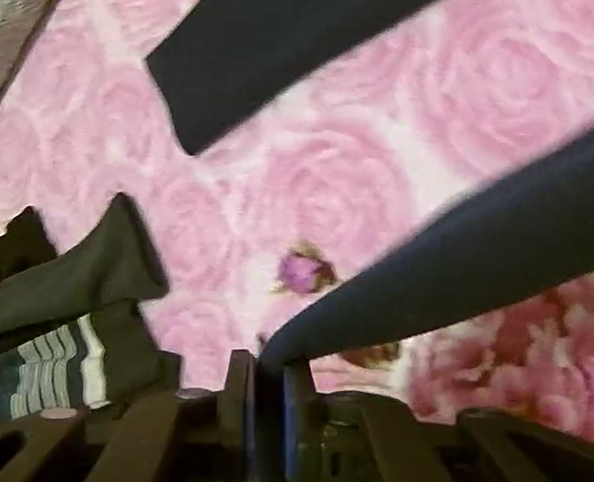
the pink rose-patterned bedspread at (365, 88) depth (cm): 41
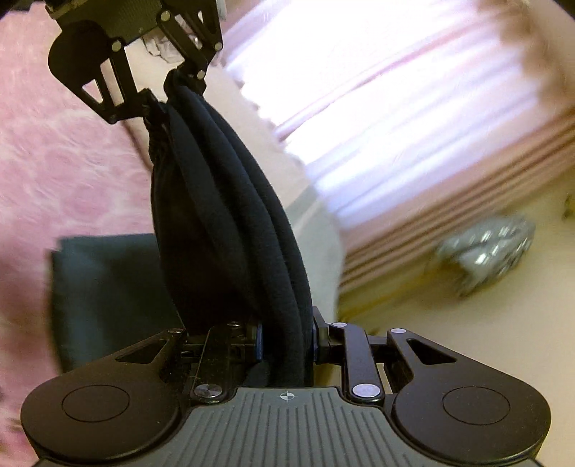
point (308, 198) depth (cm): 109
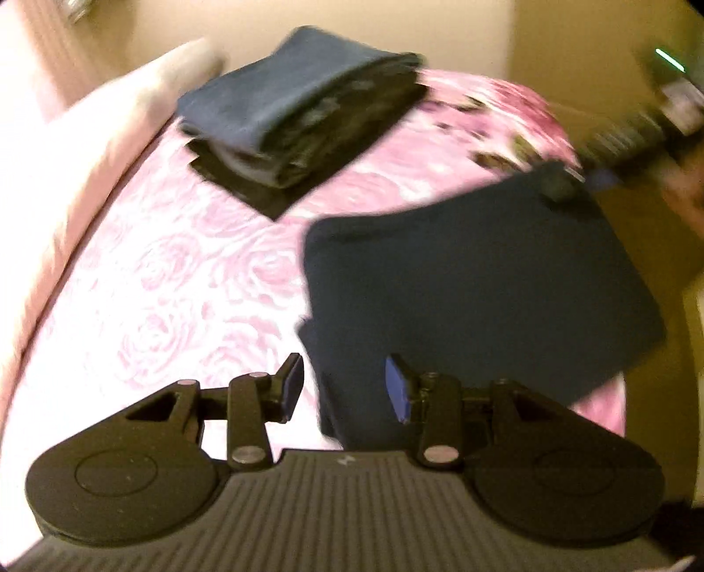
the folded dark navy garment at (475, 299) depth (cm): 26
